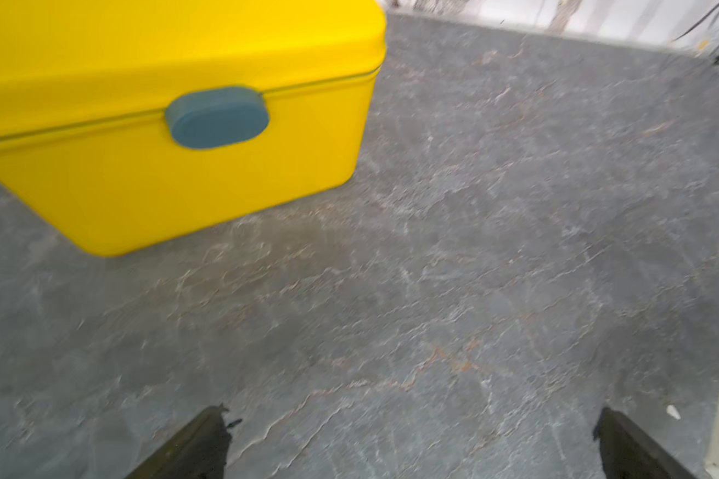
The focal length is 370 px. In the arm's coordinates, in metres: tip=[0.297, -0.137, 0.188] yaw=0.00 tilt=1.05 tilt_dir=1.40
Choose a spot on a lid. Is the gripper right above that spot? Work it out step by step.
Lid: pixel (76, 6)
Going straight down, the gripper lands at: (333, 447)
Gap right in the picture ≈ -0.144 m
Gap up in the picture ≈ 0.148 m
Picture right, in the arm's axes = (cos(yaw), sin(yaw)) = (cos(0.00), sin(0.00)) = (1.000, 0.000)
Picture up, in the arm's axes = (-sin(yaw), cos(yaw)) = (0.000, 1.000)
Move = gap right × picture right + gap up × picture up = -0.144 × (1.000, 0.000) + 0.148 × (0.000, 1.000) = (-0.144, 0.148) m
New position = tip + move = (0.297, -0.137) + (-0.144, 0.148) = (0.153, 0.011) m
Distance to move = √((-0.144)² + 0.148²) = 0.206 m
Lined up (within 0.02 m)? 0.206 ≥ 0.02, so no
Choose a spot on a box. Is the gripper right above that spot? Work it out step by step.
Box: pixel (138, 48)
Going straight down, the gripper lands at: (333, 447)
Gap right in the picture ≈ -0.116 m
Gap up in the picture ≈ 0.134 m
Picture right, in the arm's axes = (cos(yaw), sin(yaw)) = (cos(0.00), sin(0.00)) = (1.000, 0.000)
Picture up, in the arm's axes = (-sin(yaw), cos(yaw)) = (0.000, 1.000)
Move = gap right × picture right + gap up × picture up = -0.116 × (1.000, 0.000) + 0.134 × (0.000, 1.000) = (-0.116, 0.134) m
New position = tip + move = (0.297, -0.137) + (-0.116, 0.134) = (0.181, -0.003) m
Distance to move = √((-0.116)² + 0.134²) = 0.177 m
Lined up (within 0.02 m)? 0.177 ≥ 0.02, so no
